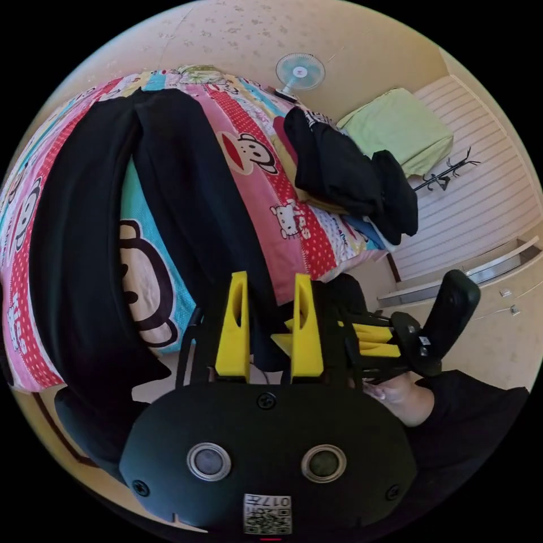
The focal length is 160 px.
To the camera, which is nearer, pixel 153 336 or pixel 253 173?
pixel 153 336

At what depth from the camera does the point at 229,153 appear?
0.318 m

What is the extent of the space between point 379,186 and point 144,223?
574mm

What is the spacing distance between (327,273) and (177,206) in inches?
13.01

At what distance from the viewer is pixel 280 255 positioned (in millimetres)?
285

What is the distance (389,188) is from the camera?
1.307ft

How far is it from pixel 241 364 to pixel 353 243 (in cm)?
48.2

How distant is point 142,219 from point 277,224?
0.236 m

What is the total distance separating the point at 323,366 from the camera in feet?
0.205

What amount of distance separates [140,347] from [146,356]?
0.049ft

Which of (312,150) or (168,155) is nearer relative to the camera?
(168,155)

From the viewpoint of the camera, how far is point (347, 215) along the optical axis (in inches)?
18.48

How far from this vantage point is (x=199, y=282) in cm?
20.7

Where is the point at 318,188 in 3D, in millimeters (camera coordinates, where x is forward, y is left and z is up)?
(347, -108, 215)

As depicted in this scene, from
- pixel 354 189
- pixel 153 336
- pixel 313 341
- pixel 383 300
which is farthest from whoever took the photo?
pixel 383 300

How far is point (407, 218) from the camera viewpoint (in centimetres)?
40.0

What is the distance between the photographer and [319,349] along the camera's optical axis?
69mm

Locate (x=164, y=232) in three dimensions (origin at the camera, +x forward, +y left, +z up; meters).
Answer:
(0.195, 0.161, 0.064)

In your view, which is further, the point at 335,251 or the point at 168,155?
the point at 335,251

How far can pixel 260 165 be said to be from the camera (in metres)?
0.355

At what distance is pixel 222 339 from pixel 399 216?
1.977 ft

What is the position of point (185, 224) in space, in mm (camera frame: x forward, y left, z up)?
(207, 132, 77)

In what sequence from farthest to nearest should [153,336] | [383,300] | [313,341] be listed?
[383,300] > [153,336] > [313,341]
